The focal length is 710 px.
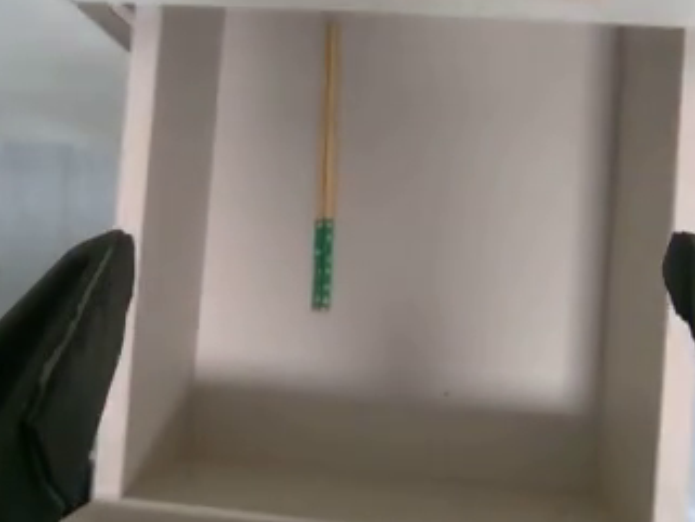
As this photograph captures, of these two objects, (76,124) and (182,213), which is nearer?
(182,213)

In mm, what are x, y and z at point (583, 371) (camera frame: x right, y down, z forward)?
(186, 87, 557)

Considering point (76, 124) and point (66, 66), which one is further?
point (76, 124)

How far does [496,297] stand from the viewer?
1.875 ft

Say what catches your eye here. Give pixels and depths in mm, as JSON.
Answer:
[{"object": "open drawer", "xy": [641, 269], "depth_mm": 470}]

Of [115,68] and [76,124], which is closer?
[115,68]

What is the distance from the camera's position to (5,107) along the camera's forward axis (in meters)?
0.670

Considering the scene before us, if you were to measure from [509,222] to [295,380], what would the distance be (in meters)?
0.216

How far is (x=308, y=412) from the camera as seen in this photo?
0.576 meters

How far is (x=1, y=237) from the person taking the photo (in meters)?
0.969

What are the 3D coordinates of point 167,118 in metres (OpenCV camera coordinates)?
(-0.120, -0.096, 0.478)

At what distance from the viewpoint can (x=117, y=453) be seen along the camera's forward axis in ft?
1.451

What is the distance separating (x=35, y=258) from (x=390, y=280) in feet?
1.945

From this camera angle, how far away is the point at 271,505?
0.460 metres

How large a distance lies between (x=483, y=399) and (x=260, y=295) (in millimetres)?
198

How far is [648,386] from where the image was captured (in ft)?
1.495

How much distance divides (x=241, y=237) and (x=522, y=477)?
0.970 feet

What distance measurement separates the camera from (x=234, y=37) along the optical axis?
580 mm
